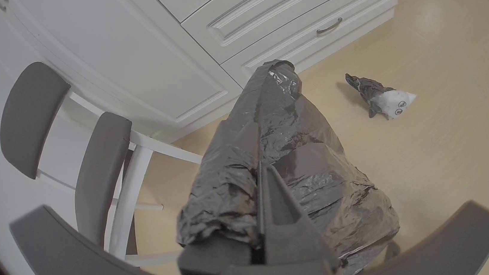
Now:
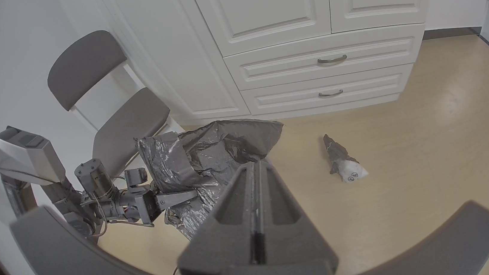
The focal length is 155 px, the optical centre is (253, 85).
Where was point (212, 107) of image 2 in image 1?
[196, 103]
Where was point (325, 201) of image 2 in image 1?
[382, 151]
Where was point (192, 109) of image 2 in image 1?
[174, 116]
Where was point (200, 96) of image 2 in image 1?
[175, 95]
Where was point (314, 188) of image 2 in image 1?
[362, 143]
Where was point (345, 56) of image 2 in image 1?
out of view
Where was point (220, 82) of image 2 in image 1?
[191, 62]
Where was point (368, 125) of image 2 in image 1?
[381, 50]
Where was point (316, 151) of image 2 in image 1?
[342, 99]
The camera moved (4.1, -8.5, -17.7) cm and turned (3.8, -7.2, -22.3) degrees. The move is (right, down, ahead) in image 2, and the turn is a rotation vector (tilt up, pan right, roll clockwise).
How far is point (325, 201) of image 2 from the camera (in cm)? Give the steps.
Match in image 1: (382, 151)
Lens distortion: too large to triangulate
Depth ≈ 47.0 cm
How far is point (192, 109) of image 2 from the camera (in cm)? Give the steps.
Match in image 1: (174, 116)
Lens distortion: too large to triangulate
Depth ≈ 84.2 cm
